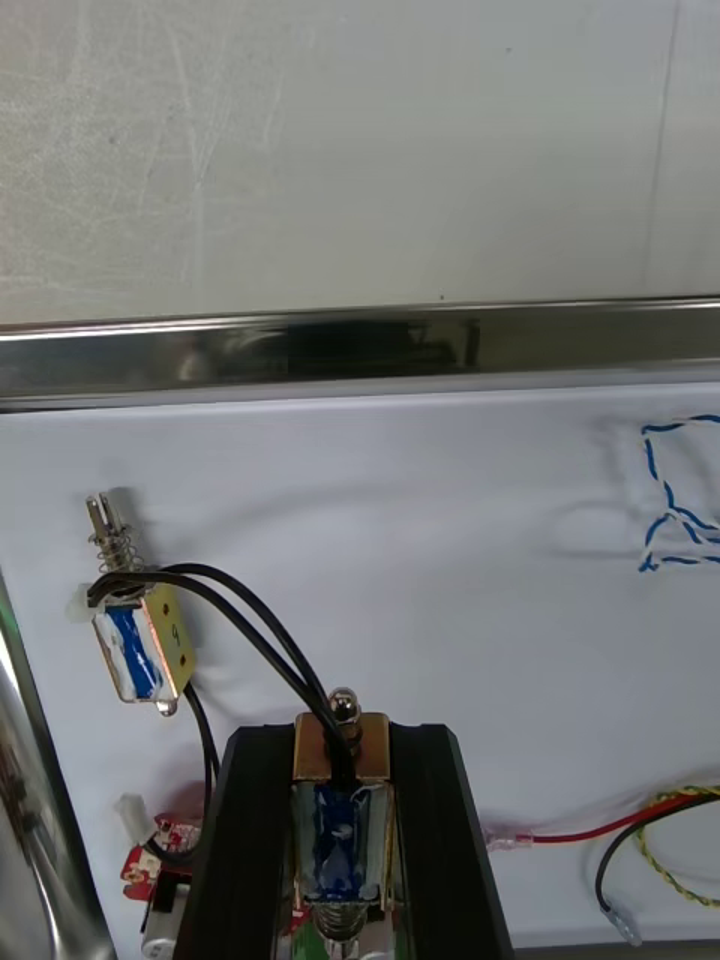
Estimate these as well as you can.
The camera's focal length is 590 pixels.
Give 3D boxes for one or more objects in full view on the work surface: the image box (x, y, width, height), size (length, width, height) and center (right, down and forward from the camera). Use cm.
black wire: [87, 572, 267, 217], [5.6, 2.3, 6.3], [-3.3, 3.3, 11.8] cm

